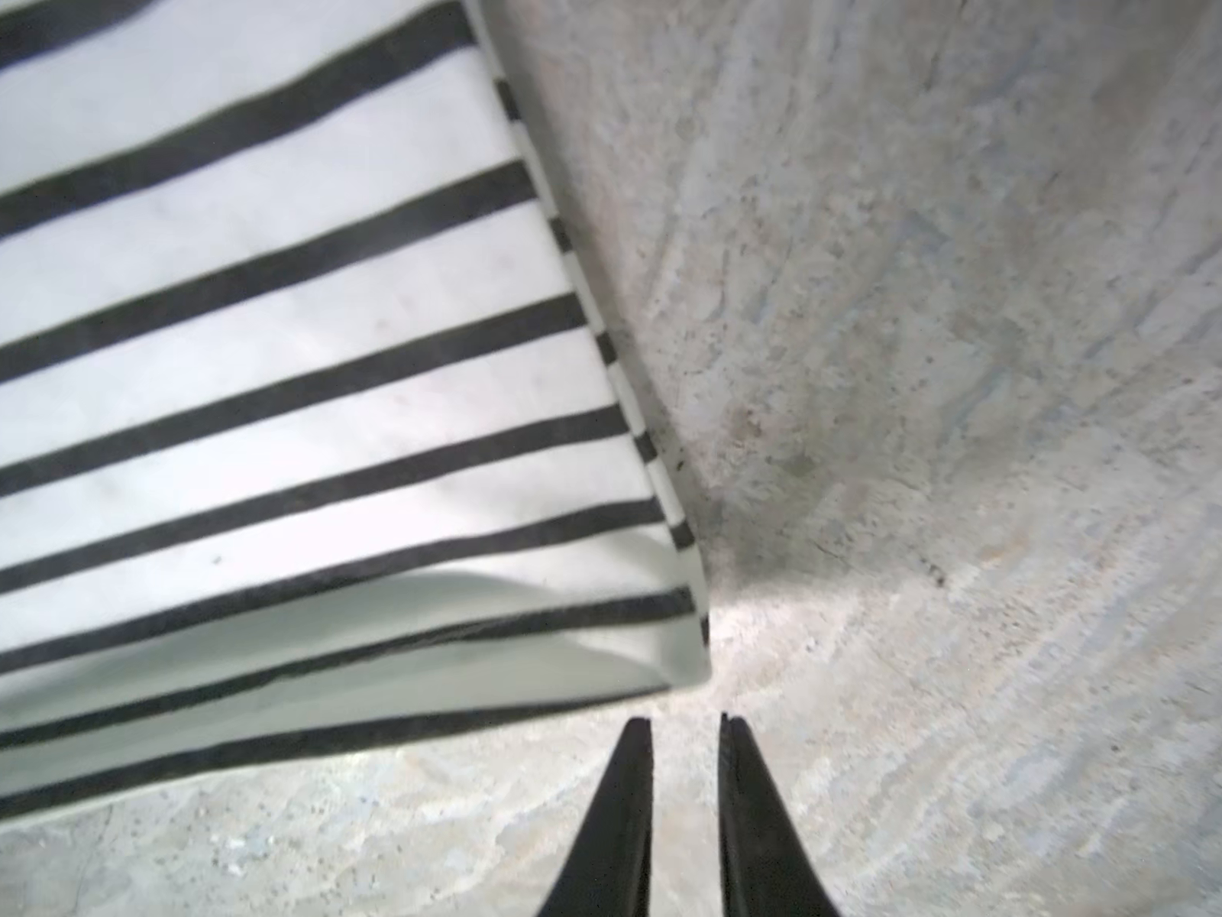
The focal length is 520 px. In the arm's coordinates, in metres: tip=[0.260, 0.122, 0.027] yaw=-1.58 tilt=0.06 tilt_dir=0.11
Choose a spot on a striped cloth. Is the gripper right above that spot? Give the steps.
Striped cloth: at (308, 517)
Where the gripper would land: (673, 645)
Error right in the image ~ -0.072 m
Error up in the image ~ 0.034 m
Image right, in the arm's axes = (cos(yaw), sin(yaw)) = (cos(-1.58), sin(-1.58)) = (-0.009, -1.000)
Image up, in the arm's axes = (-sin(yaw), cos(yaw)) = (1.000, -0.009)
Move = error right * image right + error up * image up = -0.072 * (-0.009, -1.000) + 0.034 * (1.000, -0.009) = (0.035, 0.072) m
New position = tip + move = (0.260, 0.122) + (0.035, 0.072) = (0.295, 0.194) m
Length of the move = sqrt(0.035**2 + 0.072**2) = 0.080 m
Lined up (within 0.02 m)? 0.080 >= 0.02, so no
